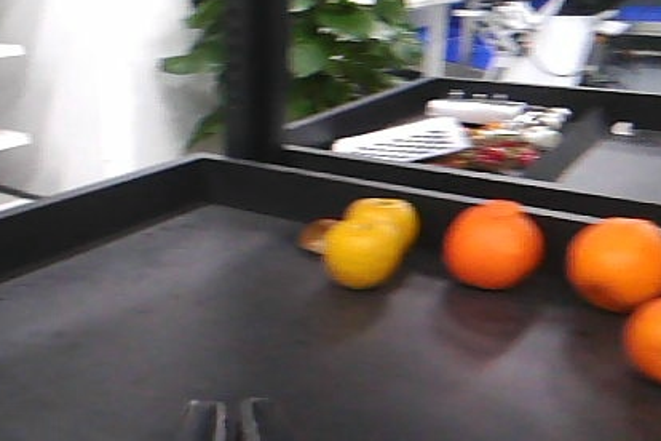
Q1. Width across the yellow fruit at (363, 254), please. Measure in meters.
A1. 0.090 meters.

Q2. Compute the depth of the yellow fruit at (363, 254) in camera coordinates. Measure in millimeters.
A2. 861 millimeters.

